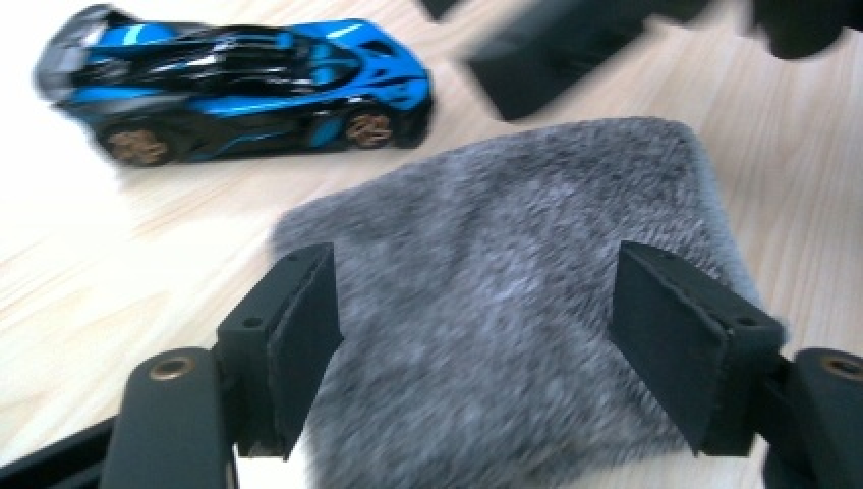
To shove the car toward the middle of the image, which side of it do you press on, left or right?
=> left
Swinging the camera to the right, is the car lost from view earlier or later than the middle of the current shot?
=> earlier
